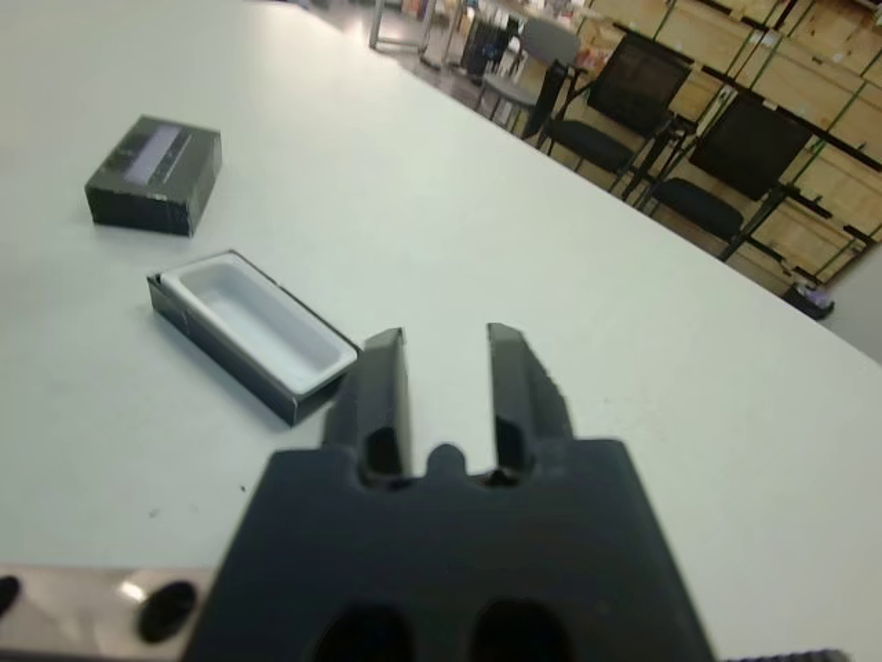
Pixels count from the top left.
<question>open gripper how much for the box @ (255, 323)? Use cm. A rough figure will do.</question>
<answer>5cm</answer>
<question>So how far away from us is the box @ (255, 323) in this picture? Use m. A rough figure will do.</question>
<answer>0.23m</answer>
